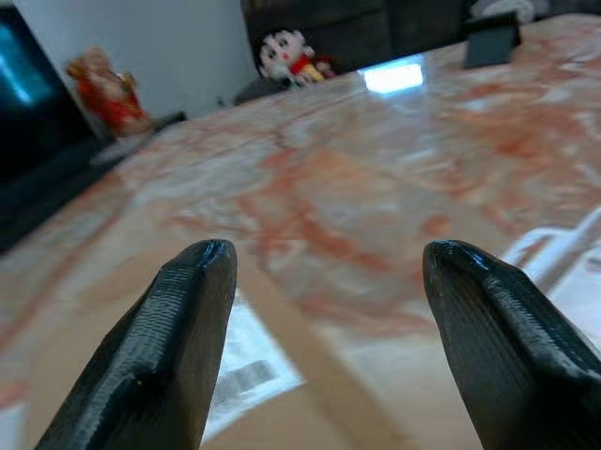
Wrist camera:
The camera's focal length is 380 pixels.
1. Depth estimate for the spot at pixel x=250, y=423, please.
16.8 cm
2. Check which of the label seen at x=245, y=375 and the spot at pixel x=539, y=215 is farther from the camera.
the spot at pixel x=539, y=215
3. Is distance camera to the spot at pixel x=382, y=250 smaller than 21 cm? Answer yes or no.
no
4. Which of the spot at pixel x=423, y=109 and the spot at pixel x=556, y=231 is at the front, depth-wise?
the spot at pixel x=556, y=231
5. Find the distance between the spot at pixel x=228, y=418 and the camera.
17.2 cm
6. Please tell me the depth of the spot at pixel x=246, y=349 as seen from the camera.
20.7 cm
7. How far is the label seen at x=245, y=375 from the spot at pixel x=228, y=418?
2.3 cm
